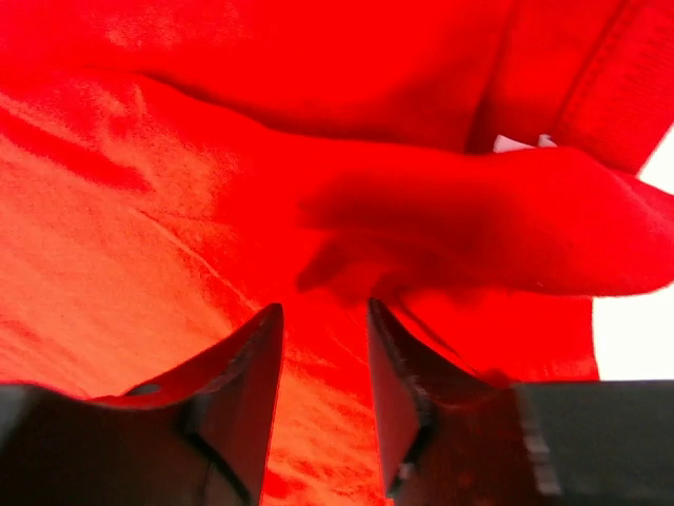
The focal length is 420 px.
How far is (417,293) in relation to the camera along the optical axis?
0.489 ft

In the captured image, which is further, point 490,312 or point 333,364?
point 333,364

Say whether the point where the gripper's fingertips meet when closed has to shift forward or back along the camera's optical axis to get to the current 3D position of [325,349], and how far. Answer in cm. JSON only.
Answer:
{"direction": "forward", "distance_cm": 3.3}

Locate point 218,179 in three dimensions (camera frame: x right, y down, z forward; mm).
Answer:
(-35, -22, 122)

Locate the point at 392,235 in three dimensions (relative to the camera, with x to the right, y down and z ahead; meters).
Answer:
(0.016, -0.006, 0.125)

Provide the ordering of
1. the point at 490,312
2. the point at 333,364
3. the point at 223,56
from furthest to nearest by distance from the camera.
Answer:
the point at 333,364
the point at 490,312
the point at 223,56

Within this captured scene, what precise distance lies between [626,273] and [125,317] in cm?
20.7

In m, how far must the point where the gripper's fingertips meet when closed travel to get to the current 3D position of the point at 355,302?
0.015

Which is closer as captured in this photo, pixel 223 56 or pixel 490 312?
pixel 223 56

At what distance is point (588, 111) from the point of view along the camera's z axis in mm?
101

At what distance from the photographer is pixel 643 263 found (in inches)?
3.31

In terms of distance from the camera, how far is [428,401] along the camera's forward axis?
63mm

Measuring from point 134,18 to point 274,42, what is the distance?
0.041m

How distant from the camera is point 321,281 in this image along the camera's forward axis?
157 millimetres

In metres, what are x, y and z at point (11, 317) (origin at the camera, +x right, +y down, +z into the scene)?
(-0.188, 0.035, 0.235)

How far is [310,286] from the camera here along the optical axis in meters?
0.160

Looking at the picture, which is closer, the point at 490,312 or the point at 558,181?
the point at 558,181

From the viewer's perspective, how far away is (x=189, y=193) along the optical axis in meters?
0.129

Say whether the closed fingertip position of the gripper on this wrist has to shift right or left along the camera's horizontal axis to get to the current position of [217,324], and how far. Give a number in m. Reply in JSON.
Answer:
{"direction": "left", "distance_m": 0.051}

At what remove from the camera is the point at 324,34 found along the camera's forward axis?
0.106 meters

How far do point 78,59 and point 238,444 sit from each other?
12.2cm

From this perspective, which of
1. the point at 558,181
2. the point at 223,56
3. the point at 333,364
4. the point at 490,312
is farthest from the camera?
the point at 333,364

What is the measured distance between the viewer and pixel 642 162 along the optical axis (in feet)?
0.345

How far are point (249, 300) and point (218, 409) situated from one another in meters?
0.106

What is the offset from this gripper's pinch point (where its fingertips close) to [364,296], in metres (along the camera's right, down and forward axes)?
(0.015, -0.004, 0.007)

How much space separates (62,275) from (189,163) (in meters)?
0.123

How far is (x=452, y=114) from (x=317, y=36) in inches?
1.59
